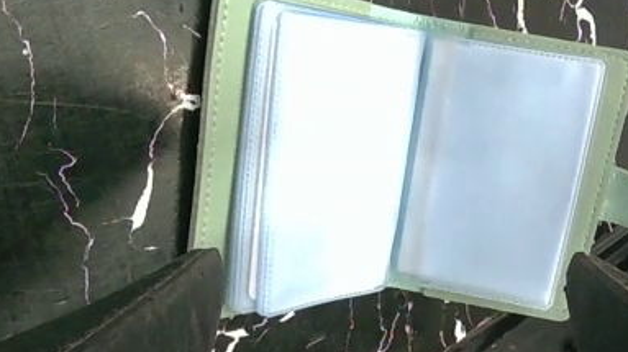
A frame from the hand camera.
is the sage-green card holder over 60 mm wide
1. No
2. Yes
2. Yes

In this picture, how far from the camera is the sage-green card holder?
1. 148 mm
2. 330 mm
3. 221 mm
3. 221 mm

